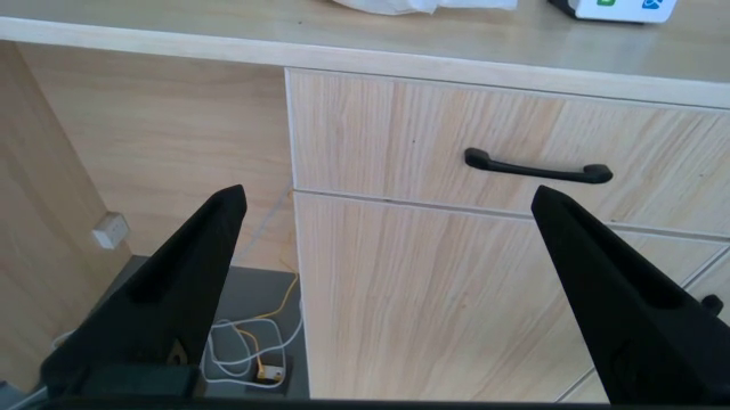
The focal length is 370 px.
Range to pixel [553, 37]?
The camera is 329 millimetres from pixel [553, 37].
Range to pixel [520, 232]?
The camera is 398 millimetres from pixel [520, 232].
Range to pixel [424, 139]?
The camera is 329 millimetres from pixel [424, 139].
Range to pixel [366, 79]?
The camera is 297 millimetres from pixel [366, 79].
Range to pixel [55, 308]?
The camera is 1060 millimetres from pixel [55, 308].
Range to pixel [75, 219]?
The camera is 1077 millimetres from pixel [75, 219].
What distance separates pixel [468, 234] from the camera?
About 406 millimetres.
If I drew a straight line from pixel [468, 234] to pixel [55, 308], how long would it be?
Looks like 1190 millimetres.
